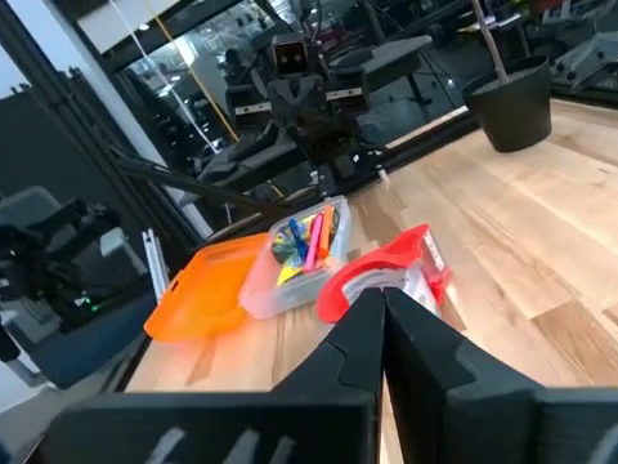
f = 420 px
- depth to the surface at 241,179: 1.141 meters
- depth to the surface at 540,404: 0.034 meters
- depth to the surface at 40,346: 1.636 meters
- depth to the surface at 466,329: 0.334 meters
- depth to the surface at 424,160: 0.723 meters
- depth to the surface at 331,97: 0.582 meters
- lens-to-surface at 399,379 distance: 0.083 meters
